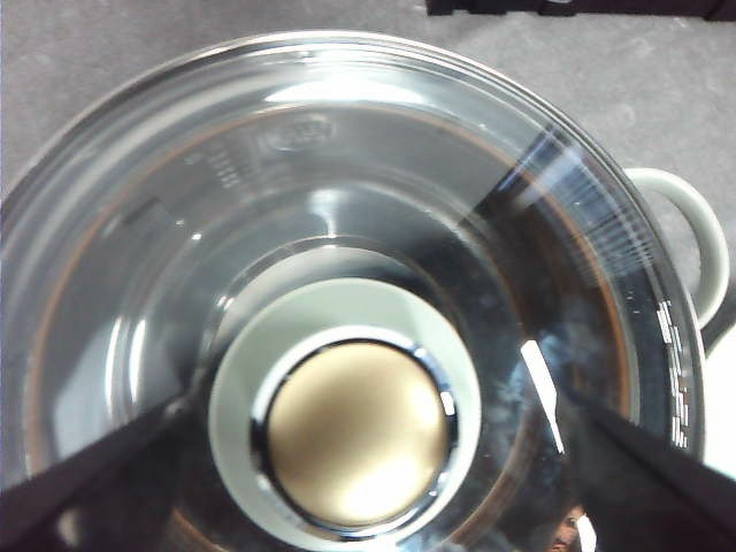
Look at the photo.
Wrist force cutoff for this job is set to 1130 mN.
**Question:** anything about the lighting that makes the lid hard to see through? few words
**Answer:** Bright reflections and glare

**Question:** Tell me if the knob @ (351, 420) is beyond 1.8 in from the camera. Answer yes or no.
**Answer:** Yes

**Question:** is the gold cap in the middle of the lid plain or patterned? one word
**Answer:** Plain

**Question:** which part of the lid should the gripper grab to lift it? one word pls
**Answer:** Knob

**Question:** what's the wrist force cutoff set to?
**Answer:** The wrist force cutoff is set to 1130 mN.

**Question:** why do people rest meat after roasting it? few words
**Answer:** So it keeps its juices

